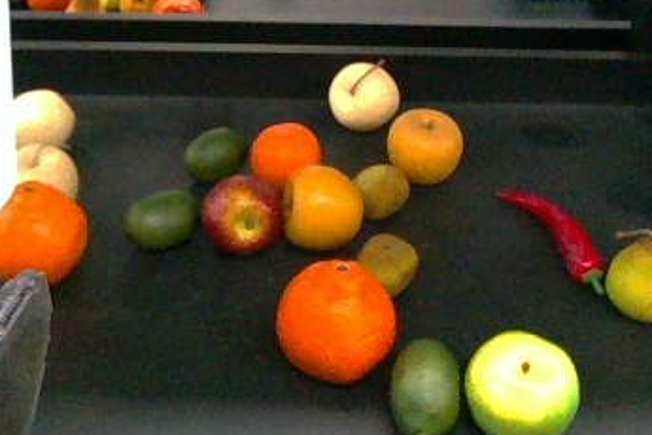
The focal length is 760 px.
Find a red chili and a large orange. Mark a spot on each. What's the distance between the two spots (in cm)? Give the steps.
Red chili: at (584, 265), depth ~ 70.0 cm
Large orange: at (337, 320), depth ~ 58.6 cm
Difference in the image plane ~ 23.9 cm
Depth difference = 70.0 - 58.6 = 11.4 cm
Straight-line distance = sqrt(difference in the image plane**2 + depth difference**2) = sqrt(23.9**2 + 11.4**2) = 26.5 cm
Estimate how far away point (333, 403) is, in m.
0.598
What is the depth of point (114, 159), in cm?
89.9
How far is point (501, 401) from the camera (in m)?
0.540
